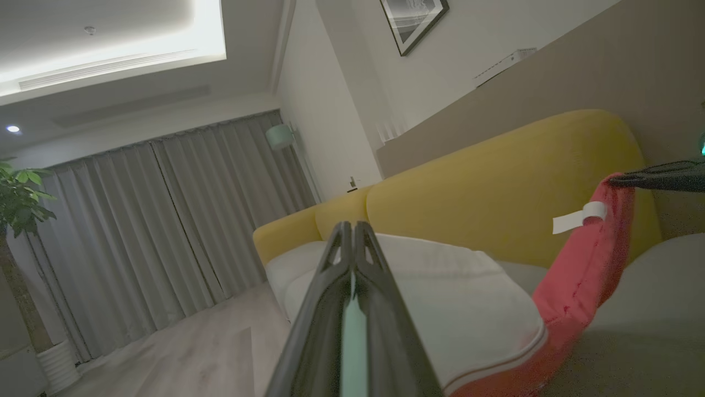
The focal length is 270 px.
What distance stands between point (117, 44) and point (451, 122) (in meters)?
2.661

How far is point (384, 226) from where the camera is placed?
1427 millimetres

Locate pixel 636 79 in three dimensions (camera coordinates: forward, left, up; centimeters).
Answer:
(62.3, -70.6, 32.4)

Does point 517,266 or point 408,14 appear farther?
point 408,14

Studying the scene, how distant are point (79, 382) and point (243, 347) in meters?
1.665

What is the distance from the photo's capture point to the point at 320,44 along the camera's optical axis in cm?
195.1

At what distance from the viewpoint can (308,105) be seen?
260.1cm

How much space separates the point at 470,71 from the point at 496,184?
862 millimetres

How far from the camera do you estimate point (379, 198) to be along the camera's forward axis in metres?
1.410

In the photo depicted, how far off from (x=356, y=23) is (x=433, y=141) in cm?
120.8

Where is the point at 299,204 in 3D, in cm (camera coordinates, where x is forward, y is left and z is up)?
(357.5, 70.3, 8.1)

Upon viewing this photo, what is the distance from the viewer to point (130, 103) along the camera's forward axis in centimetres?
267.9

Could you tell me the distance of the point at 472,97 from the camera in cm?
106.5

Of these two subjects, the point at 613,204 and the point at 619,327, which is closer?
the point at 613,204

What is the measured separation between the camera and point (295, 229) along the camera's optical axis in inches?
103.42

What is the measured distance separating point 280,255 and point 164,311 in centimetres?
166.6

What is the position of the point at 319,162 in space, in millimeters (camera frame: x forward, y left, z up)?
(2910, 359, 513)

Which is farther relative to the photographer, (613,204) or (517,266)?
(517,266)

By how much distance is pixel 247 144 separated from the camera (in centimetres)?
338.9

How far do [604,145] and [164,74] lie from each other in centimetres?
323.2

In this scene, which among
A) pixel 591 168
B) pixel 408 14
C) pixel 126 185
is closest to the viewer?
pixel 591 168

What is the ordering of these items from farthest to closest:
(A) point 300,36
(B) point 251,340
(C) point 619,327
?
(A) point 300,36, (B) point 251,340, (C) point 619,327

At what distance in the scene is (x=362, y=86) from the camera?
1872 mm
